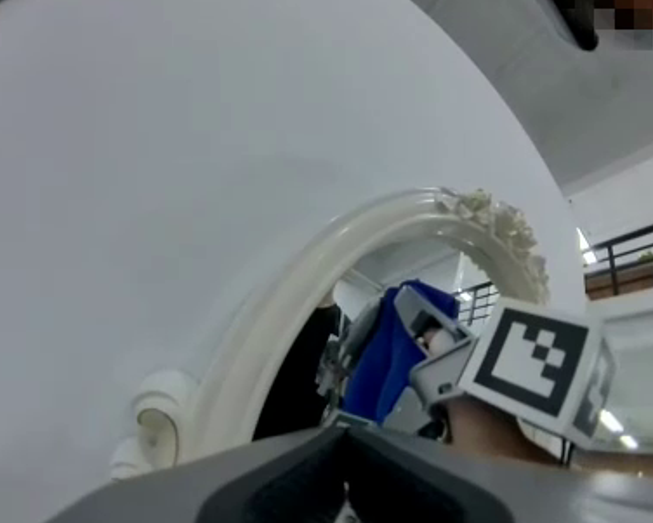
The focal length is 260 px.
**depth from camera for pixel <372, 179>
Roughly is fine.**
31 cm

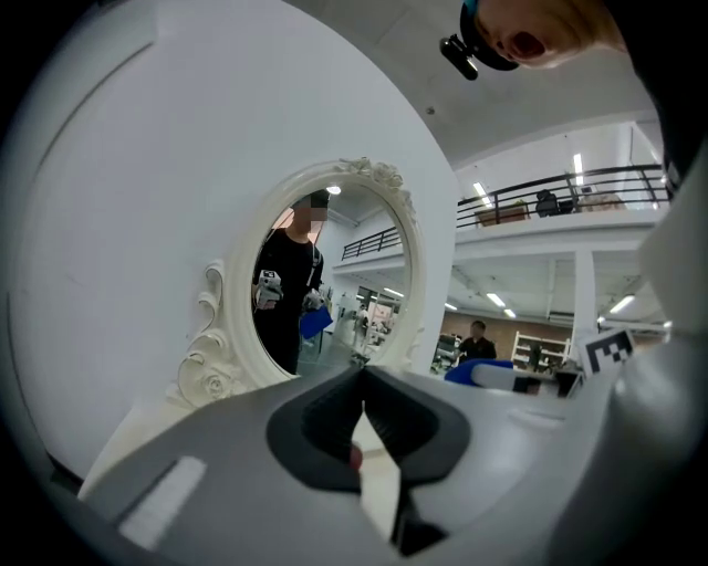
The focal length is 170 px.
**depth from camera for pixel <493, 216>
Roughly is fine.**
234 cm

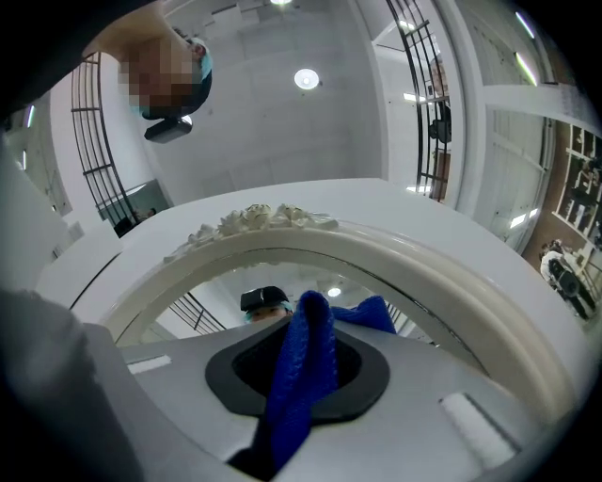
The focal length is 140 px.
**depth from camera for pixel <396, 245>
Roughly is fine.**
12 cm

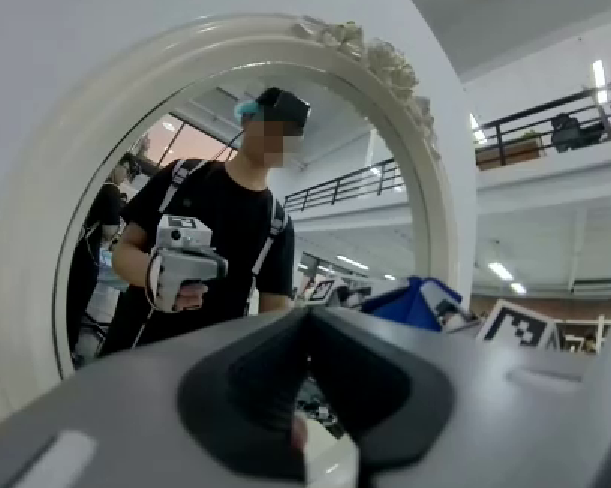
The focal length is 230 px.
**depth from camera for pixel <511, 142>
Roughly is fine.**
204 cm

